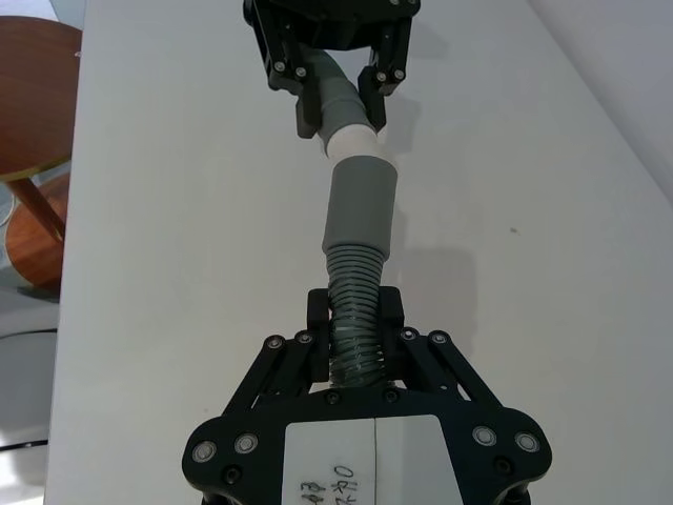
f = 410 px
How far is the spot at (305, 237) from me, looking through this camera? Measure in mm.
314 millimetres or so.
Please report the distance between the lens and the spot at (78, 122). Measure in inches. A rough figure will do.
Somewhere near 14 inches.
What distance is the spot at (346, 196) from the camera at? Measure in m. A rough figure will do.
It's roughly 0.17 metres from the lens.
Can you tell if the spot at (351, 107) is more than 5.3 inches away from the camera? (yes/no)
yes
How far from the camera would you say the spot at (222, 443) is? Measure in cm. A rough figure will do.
11 centimetres.
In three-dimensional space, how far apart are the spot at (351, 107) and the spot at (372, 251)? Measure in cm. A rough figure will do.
Looks like 7 centimetres.
